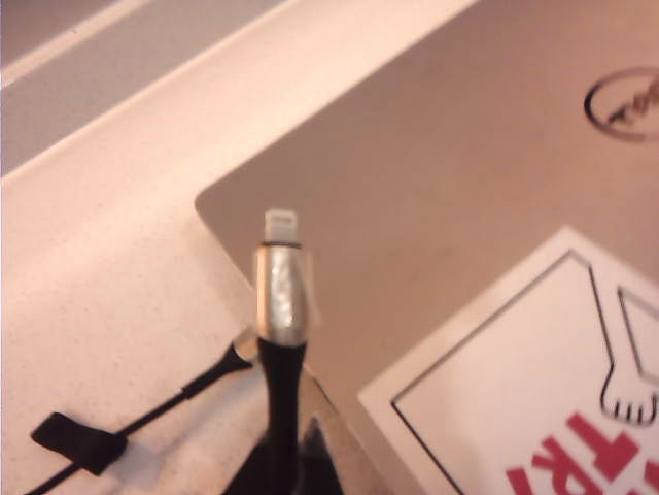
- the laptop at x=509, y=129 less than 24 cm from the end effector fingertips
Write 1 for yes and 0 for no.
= 1
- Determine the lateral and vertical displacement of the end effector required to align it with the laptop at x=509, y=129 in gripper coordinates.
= right by 7.8 cm; up by 2.8 cm
